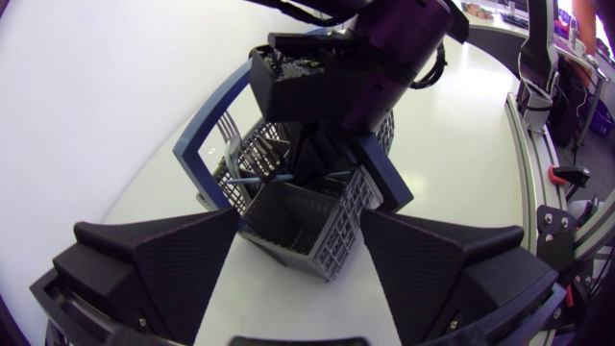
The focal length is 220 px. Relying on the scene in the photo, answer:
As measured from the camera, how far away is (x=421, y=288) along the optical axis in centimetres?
5.4

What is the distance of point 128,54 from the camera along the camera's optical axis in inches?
17.56

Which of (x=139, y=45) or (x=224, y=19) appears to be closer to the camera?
(x=139, y=45)

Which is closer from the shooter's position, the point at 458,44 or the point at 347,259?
the point at 347,259

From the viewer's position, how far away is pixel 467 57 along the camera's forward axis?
0.462 meters

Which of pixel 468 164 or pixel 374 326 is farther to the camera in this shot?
pixel 468 164

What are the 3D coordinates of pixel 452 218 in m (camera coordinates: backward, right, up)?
(-0.225, 0.201, -0.081)

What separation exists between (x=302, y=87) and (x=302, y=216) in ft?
0.564

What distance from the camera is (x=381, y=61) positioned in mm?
107

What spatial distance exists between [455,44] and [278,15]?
0.819 m

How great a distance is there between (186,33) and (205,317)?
0.790 m

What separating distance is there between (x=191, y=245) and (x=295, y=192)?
0.506 ft

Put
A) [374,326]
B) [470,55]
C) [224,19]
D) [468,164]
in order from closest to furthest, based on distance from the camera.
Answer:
[374,326] < [468,164] < [470,55] < [224,19]

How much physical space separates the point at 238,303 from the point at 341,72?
0.288m

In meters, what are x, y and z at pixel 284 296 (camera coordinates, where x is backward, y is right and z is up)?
(-0.229, -0.017, -0.172)

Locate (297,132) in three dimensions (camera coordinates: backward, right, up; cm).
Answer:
(-18.4, -0.1, 2.1)

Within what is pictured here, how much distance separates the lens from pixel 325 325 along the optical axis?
19.1 cm

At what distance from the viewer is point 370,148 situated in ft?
0.451

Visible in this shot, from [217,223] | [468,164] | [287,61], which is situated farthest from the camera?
[468,164]

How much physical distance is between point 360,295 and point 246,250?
17.0cm

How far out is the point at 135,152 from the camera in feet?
1.773

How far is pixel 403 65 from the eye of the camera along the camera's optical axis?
0.107m

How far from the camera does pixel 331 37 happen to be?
0.113 m
